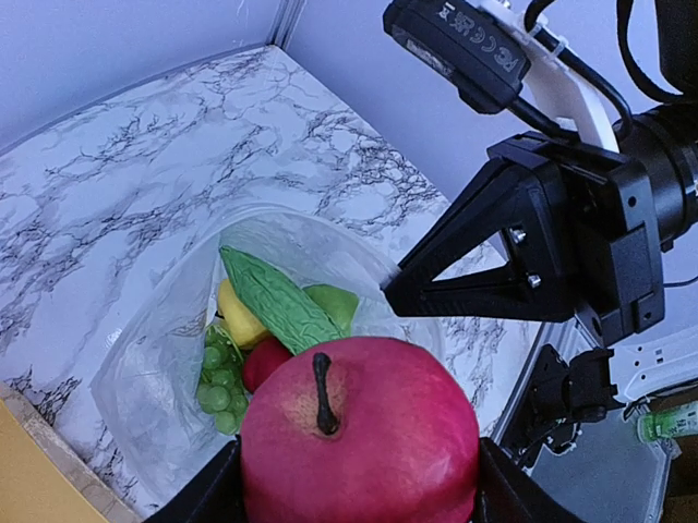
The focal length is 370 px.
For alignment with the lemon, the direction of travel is left.
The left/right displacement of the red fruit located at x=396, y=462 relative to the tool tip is 0.3 inches to the right.
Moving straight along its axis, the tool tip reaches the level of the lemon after 7.0 inches.
